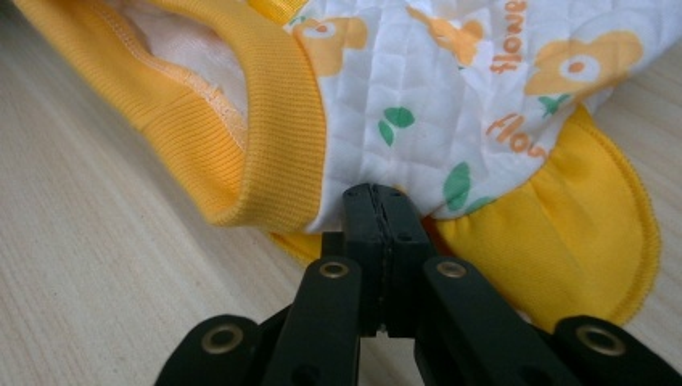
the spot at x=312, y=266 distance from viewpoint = 2.8in
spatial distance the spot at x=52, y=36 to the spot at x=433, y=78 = 4.6in
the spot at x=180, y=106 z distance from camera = 4.3in
